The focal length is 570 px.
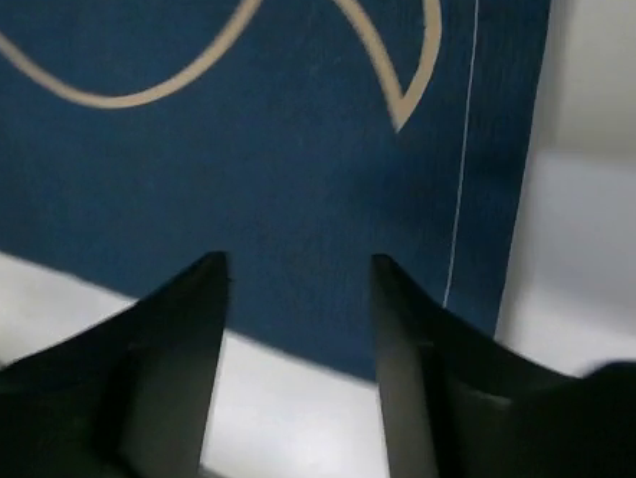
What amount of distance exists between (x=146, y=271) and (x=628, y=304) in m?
0.205

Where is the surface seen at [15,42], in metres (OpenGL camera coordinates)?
(-0.126, 0.082, -0.227)

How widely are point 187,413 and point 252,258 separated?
0.124m

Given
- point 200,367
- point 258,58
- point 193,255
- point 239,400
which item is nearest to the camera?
point 200,367

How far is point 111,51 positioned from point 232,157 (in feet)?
0.198

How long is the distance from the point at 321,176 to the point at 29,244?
207 millimetres

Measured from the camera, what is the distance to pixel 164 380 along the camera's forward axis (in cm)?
9.5

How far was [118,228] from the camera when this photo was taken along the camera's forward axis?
26.6 centimetres

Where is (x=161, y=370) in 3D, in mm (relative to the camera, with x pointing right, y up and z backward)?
(-25, -21, -93)

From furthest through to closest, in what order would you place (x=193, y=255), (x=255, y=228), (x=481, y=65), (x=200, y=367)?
1. (x=193, y=255)
2. (x=255, y=228)
3. (x=481, y=65)
4. (x=200, y=367)

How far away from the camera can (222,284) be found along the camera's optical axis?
5.80 inches

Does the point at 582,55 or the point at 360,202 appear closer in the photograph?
the point at 582,55

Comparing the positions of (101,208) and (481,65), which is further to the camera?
(101,208)

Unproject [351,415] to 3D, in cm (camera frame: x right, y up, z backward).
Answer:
(1.5, -8.0, -26.4)

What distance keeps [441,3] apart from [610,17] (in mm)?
40

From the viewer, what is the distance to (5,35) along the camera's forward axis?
228 mm

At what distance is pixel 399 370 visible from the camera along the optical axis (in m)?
0.101

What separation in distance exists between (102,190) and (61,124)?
0.111 ft

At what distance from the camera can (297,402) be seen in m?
0.280

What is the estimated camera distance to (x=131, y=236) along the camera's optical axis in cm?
26.5

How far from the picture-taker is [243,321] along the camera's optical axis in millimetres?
260

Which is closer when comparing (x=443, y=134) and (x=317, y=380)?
(x=443, y=134)

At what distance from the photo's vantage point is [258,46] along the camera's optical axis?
0.569ft
